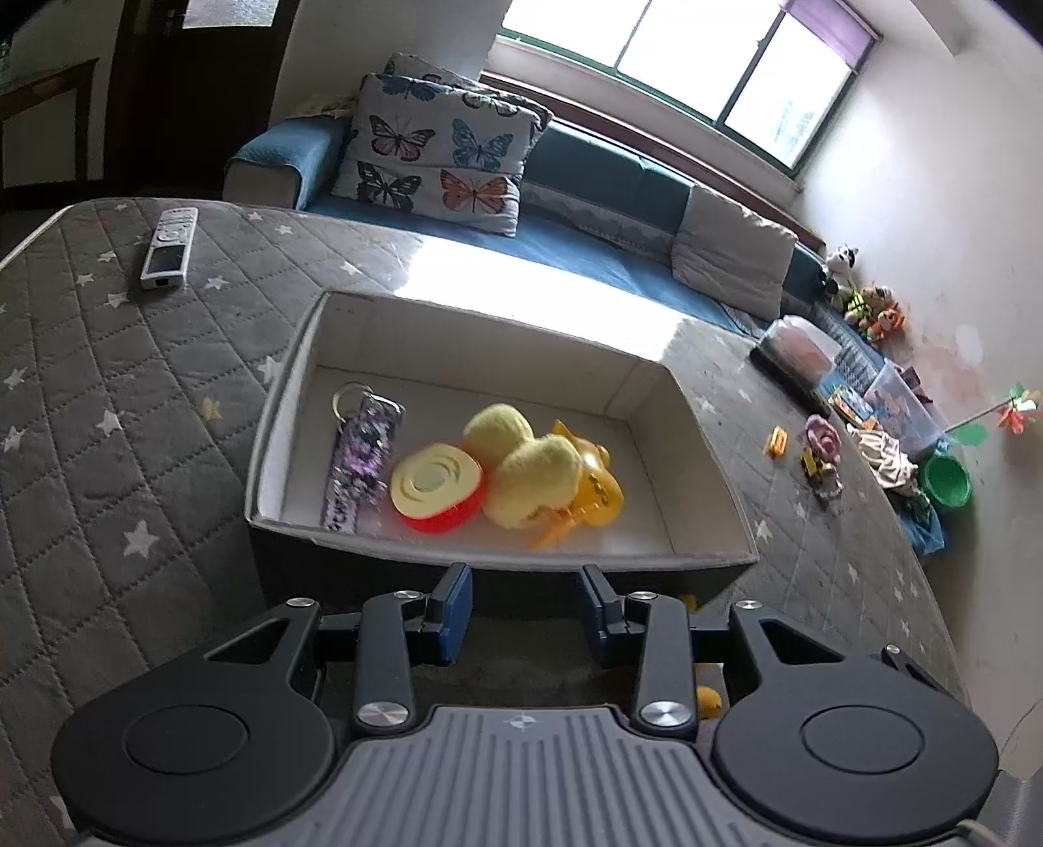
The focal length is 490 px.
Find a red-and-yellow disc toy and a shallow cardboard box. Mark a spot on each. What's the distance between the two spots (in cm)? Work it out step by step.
Red-and-yellow disc toy: at (439, 486), depth ≈ 26.4 cm
Shallow cardboard box: at (287, 404), depth ≈ 23.5 cm
Offset in the image plane ≈ 9.0 cm
Depth offset = 26.4 - 23.5 = 2.9 cm
Distance = sqrt(offset in the image plane^2 + depth offset^2) = sqrt(9.0^2 + 2.9^2) = 9.5 cm
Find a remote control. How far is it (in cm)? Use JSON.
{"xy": [168, 248], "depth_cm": 34.0}
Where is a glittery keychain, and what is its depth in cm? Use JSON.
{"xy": [366, 450], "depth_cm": 26.2}
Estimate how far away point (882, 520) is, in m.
0.529
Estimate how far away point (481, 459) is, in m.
0.282
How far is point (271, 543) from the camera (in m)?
0.179
